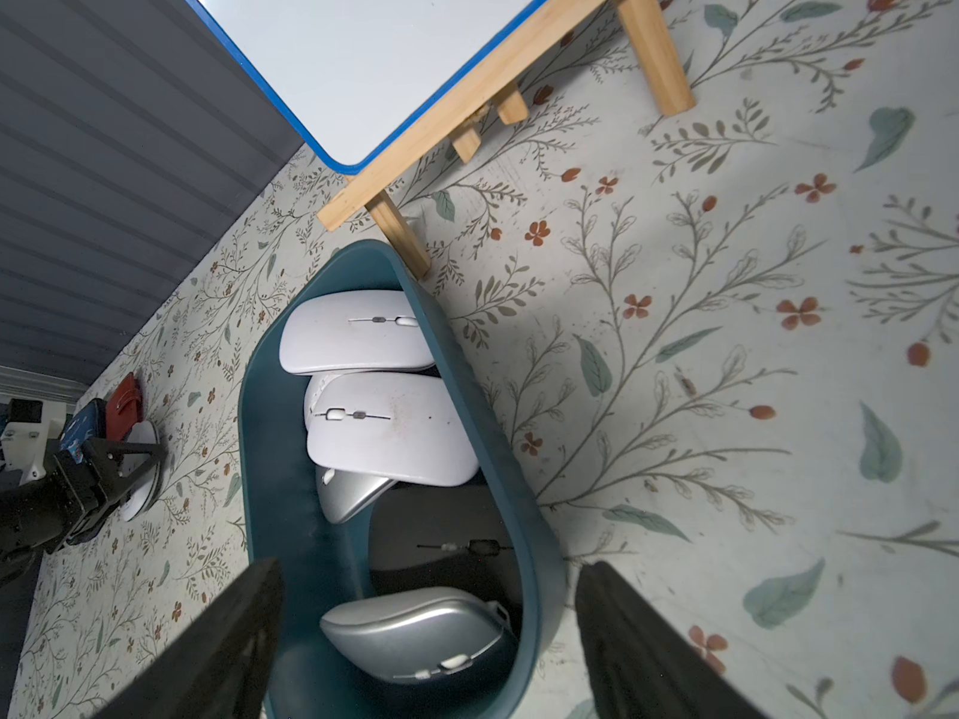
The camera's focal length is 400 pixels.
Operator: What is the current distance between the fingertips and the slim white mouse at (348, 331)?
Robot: Something like 0.186 m.
